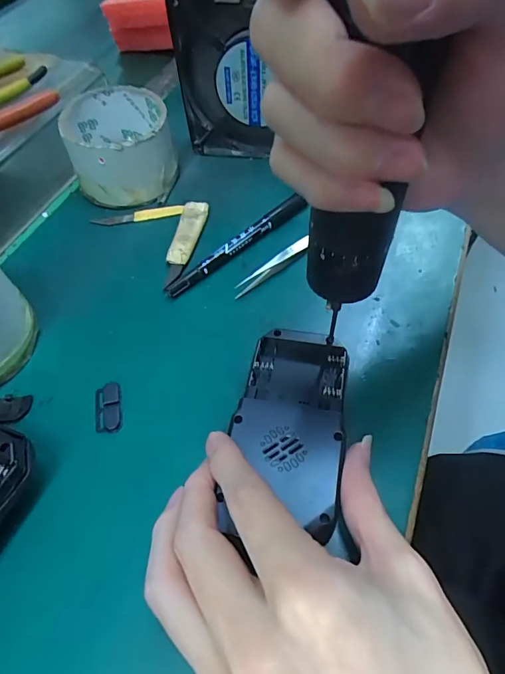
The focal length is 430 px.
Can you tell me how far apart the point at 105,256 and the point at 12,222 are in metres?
0.088

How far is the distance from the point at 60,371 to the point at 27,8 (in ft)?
2.146

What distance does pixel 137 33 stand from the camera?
0.488 meters

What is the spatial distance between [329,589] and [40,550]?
167 mm

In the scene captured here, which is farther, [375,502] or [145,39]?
[145,39]

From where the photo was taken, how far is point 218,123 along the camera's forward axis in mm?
362

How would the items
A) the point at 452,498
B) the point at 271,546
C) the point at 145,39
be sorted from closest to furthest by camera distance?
the point at 271,546 → the point at 452,498 → the point at 145,39

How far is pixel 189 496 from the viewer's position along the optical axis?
186 mm

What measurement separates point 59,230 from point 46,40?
0.483m

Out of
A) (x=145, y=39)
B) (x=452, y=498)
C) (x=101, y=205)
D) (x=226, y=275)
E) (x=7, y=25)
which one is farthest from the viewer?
(x=7, y=25)

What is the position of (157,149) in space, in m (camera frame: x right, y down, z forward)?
(-0.070, -0.139, 0.316)

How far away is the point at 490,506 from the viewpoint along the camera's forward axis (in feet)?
1.150

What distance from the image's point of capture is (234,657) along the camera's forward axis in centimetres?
13.5

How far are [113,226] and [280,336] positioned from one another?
17.3 cm

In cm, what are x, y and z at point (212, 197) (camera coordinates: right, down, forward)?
(-3.2, -11.1, 33.9)

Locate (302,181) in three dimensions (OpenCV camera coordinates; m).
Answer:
(0.017, -0.053, 0.145)

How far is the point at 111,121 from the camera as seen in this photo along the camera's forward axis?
0.356 m

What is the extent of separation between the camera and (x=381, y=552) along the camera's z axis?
0.167m

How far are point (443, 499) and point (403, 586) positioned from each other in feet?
0.923

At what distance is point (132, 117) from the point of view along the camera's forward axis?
0.355 meters

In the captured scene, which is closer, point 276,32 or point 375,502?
point 276,32

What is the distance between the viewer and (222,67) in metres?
0.311
